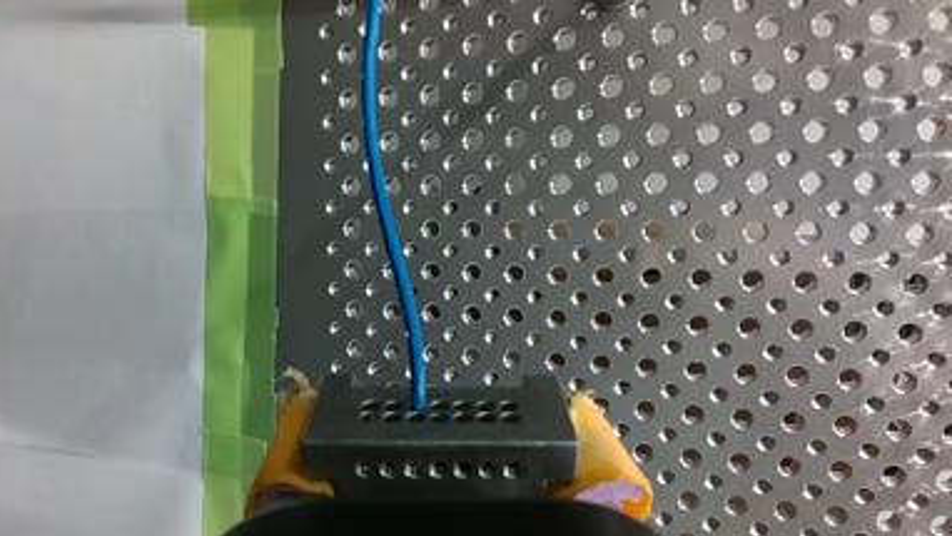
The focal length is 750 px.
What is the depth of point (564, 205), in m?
0.333
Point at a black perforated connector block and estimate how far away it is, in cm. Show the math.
Location: (479, 447)
Opposite edges: (305, 438), (574, 438)
Span in the image = 574 - 305 = 269 px
Physical span ≈ 4.0 cm
Distance from the camera = focal length × physical span / span in the image = 750 × 4.0 / 269 = 11.2 cm
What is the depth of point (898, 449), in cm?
31.1
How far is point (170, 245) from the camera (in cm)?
40.1
